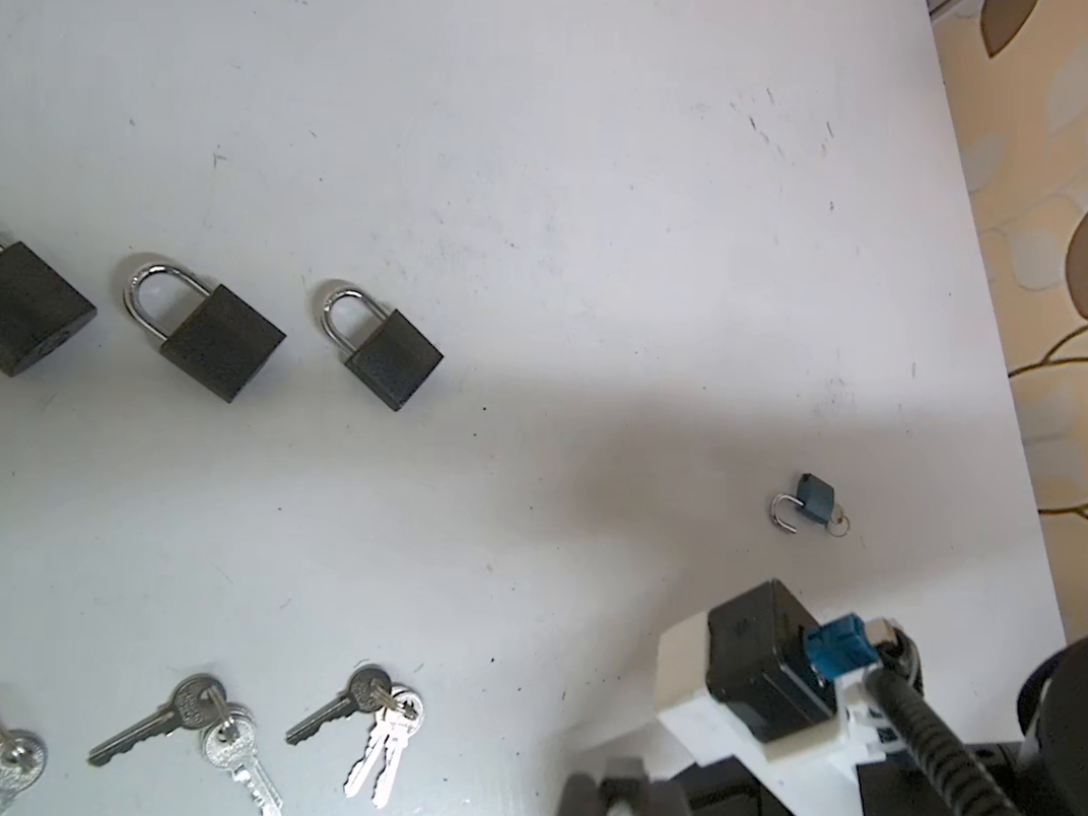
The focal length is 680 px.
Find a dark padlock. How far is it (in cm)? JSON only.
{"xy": [16, 312], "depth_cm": 21.8}
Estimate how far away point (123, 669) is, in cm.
22.5
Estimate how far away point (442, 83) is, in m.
0.342
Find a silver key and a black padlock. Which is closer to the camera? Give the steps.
Silver key: at (10, 763), depth ~ 20.5 cm
Black padlock: at (396, 357), depth ~ 29.0 cm
Compare the depths: 20.5 < 29.0
Closer to the camera: silver key
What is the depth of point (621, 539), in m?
0.355
